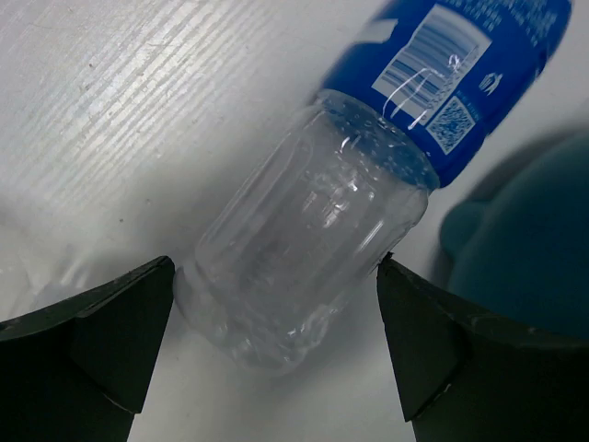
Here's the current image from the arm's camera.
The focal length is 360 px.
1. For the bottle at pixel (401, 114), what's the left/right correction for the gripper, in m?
Right: 0.040 m
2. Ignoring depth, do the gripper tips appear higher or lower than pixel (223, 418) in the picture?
Higher
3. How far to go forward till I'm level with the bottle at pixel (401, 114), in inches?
0.6 in
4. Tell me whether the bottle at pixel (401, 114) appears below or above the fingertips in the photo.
Above
